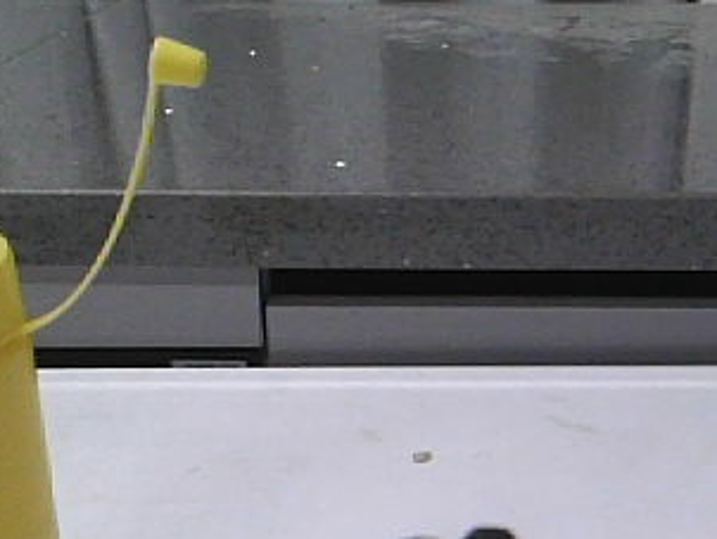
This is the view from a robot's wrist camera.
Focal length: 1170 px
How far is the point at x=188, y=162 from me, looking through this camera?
0.620 meters.

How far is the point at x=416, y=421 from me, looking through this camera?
0.546 meters.

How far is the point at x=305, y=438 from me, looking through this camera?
0.536 meters.

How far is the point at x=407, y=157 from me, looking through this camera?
0.624 meters.

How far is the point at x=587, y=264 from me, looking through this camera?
0.564 meters.

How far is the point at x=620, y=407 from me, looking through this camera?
0.552 meters.

